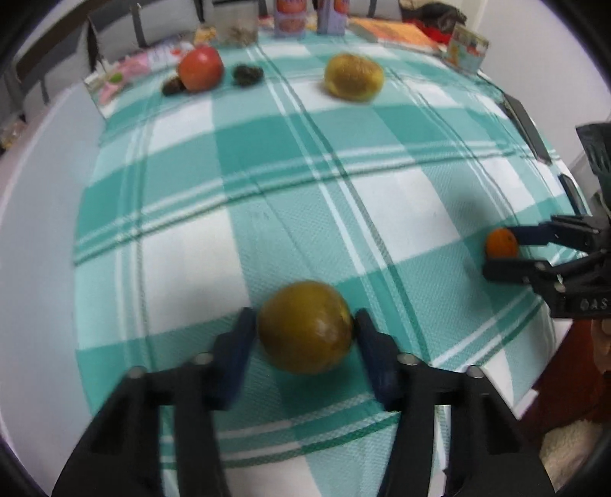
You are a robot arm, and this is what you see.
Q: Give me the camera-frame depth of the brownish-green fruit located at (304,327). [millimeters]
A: In camera coordinates, the brownish-green fruit located at (304,327) has a depth of 95 millimeters.
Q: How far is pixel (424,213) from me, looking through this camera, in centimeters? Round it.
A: Pixel (424,213) lies at roughly 17 centimeters from the camera.
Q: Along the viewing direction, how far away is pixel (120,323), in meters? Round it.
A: Seen from the camera, pixel (120,323) lies at a depth of 0.13 meters.
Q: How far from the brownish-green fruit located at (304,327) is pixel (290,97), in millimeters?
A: The actual distance between pixel (290,97) and the brownish-green fruit located at (304,327) is close to 241 millimeters.
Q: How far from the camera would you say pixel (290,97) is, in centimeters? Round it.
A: Relative to the camera, pixel (290,97) sits at a depth of 22 centimeters.
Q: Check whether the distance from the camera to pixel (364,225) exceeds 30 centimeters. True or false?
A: False
